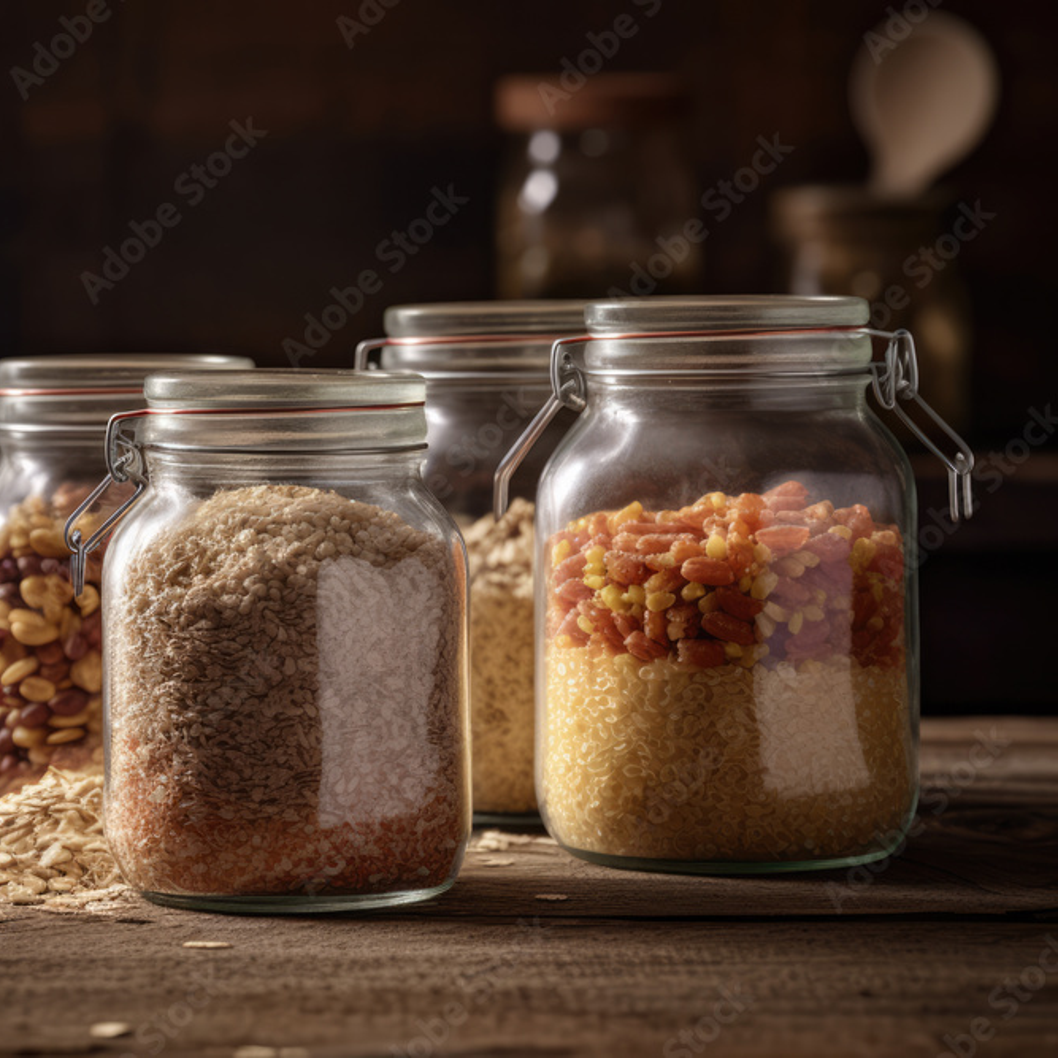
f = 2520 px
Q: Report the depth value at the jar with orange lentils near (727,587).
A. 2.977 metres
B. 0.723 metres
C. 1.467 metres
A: B.
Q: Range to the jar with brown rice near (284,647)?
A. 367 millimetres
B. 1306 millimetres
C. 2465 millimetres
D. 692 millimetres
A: D.
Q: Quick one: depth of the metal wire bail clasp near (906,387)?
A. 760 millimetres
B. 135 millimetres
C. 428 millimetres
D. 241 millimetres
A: A.
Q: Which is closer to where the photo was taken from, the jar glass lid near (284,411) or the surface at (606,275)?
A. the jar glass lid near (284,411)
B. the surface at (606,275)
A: A.
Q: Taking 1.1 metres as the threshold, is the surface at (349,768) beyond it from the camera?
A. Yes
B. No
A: B.
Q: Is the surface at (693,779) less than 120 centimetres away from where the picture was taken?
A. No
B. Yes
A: B.
